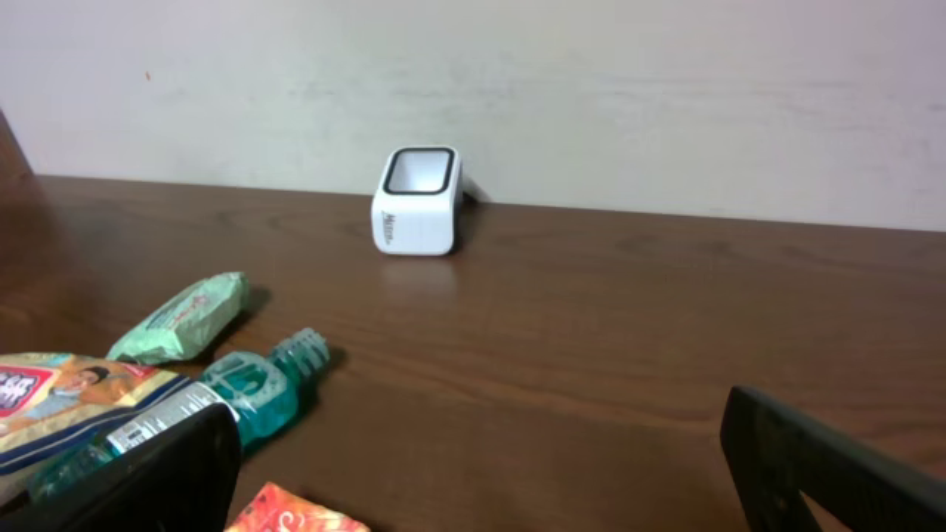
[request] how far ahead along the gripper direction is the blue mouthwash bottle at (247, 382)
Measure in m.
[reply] Something like 0.176 meters.
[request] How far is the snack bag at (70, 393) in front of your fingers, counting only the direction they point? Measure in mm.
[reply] Estimated 173 millimeters.
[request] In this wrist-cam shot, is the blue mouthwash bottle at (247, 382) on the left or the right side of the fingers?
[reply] Should be left.
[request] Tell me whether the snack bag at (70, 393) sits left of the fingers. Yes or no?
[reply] yes
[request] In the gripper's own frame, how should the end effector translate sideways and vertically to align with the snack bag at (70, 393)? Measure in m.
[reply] The alignment correction needed for the snack bag at (70, 393) in the end effector's frame is 0.261 meters left and 0.134 meters down.
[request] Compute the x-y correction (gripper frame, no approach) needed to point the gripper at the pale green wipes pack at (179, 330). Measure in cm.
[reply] In the gripper frame, pointing the fingers straight at the pale green wipes pack at (179, 330) calls for a shift of 22.6 centimeters left and 12.9 centimeters down.
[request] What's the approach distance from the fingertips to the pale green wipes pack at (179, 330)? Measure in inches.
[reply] Roughly 9.5 inches ahead of the tips.
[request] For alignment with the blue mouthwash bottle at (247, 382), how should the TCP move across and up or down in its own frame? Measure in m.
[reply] The gripper should go 0.144 meters left and 0.126 meters down.
